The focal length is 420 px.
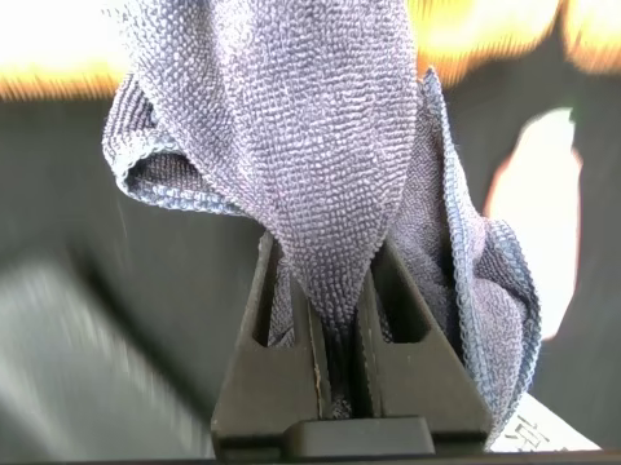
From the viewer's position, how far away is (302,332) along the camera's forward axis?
0.253 ft

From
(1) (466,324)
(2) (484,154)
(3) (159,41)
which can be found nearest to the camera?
(3) (159,41)

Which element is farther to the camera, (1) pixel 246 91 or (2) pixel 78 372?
(2) pixel 78 372

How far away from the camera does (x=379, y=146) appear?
7.9cm

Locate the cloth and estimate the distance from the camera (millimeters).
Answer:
(307, 116), 73 millimeters

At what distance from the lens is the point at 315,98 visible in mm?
73

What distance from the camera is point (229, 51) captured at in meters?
0.072

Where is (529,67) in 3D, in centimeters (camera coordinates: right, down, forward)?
(15.3, -11.6, 29.9)

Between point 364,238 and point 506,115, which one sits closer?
point 364,238

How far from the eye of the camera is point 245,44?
0.231 ft

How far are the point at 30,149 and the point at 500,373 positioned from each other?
23.7 cm

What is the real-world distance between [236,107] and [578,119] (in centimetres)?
31.9

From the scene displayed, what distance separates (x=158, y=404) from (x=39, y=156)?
0.151 metres

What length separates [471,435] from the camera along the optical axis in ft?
0.205

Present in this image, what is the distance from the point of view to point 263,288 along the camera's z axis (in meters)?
0.087

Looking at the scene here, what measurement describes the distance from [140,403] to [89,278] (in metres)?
0.075

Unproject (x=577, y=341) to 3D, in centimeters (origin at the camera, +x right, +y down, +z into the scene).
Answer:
(19.1, 7.9, 31.0)

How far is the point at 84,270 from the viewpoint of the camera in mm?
221
